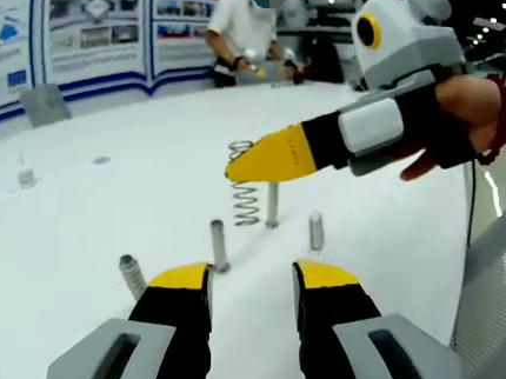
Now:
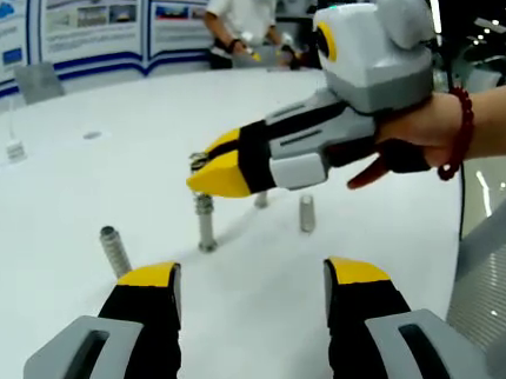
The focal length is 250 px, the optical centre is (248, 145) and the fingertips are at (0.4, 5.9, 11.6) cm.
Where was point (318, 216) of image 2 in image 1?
[327, 233]
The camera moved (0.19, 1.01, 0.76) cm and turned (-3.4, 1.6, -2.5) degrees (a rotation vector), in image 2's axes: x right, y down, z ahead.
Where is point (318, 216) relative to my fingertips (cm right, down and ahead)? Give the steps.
Same point in image 1: (327, 233)
Lens distortion: small
With the camera's turn undone = (327, 233) rotated by (3.4, -1.6, 2.5) degrees = (314, 219)
Shift in x = 314 − 318 = -4 px, too small to triangulate
Depth ≈ 26.4 cm
Right of the camera ≈ 7.9 cm
Down from the camera ≈ 7.9 cm
From the fingertips = (right, down, depth) − fingertips = (7.9, 7.9, 26.4) − (0.4, 5.9, 11.6) = (7.5, 2.0, 14.8) cm
Would closing now pinch that exact spot? no
